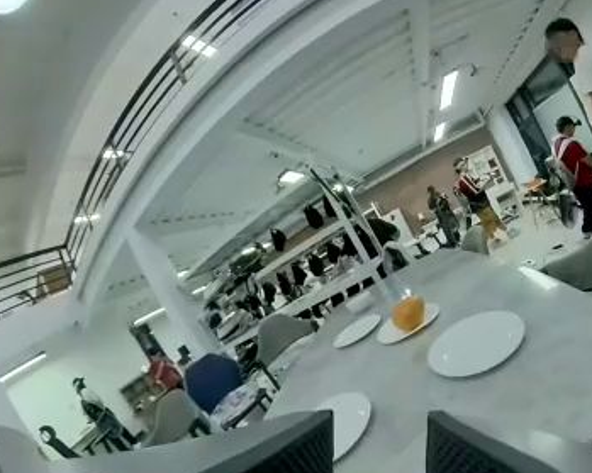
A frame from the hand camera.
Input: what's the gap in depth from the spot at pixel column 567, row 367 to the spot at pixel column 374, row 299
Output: About 0.82 m.
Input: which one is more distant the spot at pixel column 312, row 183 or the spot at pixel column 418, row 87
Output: The spot at pixel column 418, row 87.
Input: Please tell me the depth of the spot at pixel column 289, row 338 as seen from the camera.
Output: About 1.91 m.
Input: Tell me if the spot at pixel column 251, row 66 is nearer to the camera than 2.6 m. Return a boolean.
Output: True
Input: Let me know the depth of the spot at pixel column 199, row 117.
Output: About 2.22 m.
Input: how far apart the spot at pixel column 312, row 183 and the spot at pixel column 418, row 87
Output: About 2.65 m.
